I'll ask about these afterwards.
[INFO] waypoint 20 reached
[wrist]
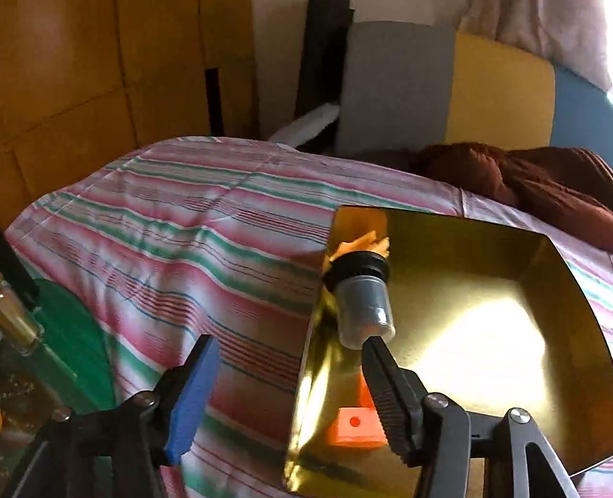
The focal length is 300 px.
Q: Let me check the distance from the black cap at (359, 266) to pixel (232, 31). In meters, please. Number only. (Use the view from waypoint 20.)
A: 1.259
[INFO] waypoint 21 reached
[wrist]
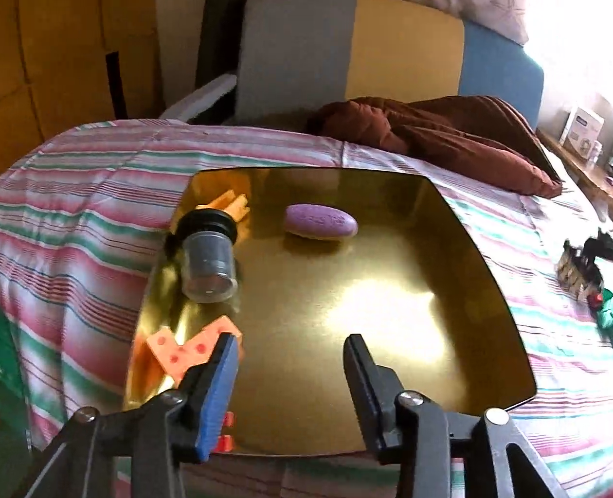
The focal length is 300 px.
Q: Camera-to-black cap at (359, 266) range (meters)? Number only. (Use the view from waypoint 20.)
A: 0.237
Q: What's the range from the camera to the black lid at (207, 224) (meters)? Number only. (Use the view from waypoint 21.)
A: 0.239
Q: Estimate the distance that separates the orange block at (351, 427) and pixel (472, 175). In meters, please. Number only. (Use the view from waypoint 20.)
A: 0.458
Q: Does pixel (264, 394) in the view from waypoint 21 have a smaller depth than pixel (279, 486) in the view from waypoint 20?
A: no
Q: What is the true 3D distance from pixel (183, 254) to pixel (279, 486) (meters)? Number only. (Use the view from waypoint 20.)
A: 0.262
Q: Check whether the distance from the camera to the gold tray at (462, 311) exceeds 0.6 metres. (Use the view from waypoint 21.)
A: no
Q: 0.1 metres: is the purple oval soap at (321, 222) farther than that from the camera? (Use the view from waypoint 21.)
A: yes
